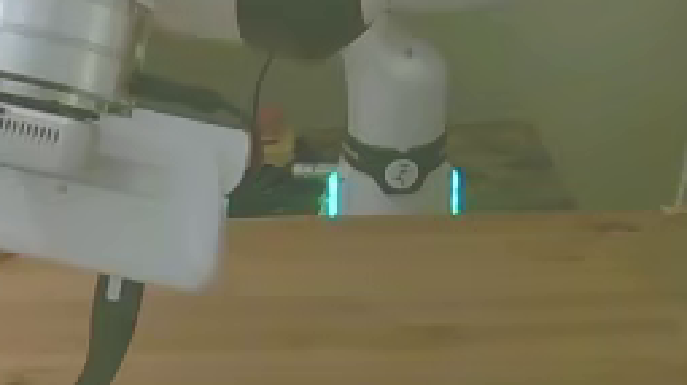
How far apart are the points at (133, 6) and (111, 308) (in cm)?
13.9
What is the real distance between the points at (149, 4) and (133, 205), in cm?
9.6
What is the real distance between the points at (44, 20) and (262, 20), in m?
0.119
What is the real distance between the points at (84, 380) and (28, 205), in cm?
8.6
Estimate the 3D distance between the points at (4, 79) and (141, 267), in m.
0.105
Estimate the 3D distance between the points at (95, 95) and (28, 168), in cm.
4.6
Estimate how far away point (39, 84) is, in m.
0.474
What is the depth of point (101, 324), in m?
0.498
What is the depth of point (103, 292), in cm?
49.7
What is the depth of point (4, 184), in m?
0.491
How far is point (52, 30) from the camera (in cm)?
46.0
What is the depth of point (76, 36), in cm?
46.3
